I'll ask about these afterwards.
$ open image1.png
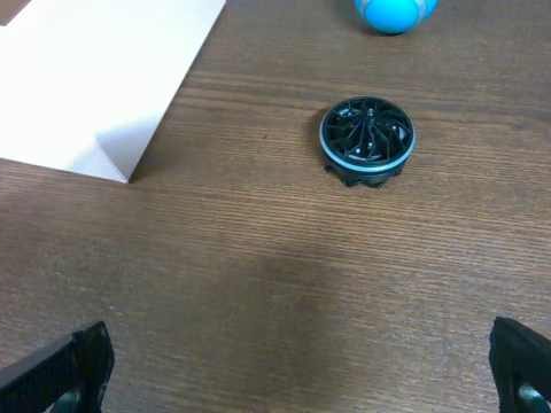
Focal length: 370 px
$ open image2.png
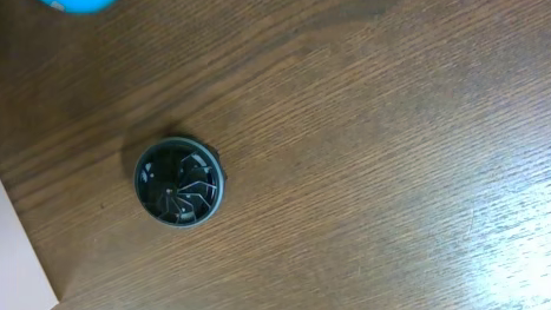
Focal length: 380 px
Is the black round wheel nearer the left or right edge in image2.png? Left
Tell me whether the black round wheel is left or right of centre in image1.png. Right
